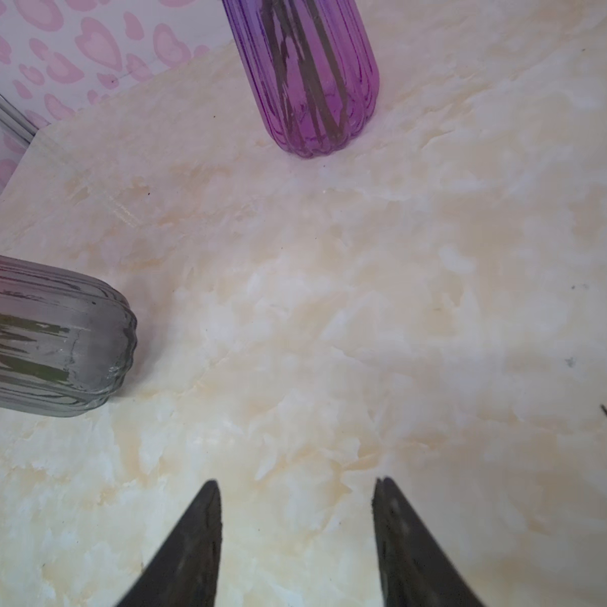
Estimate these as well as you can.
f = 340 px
How far forward, along the gripper's axis, is the purple vase at (x=310, y=80) from the tips of the jaws in centimetres?
Answer:
about 22.9 centimeters
how far left right up down to get on the purple vase at (x=310, y=80)
(Unit: centimetres)
Answer:
right: 1.5 centimeters, then up: 11.3 centimeters
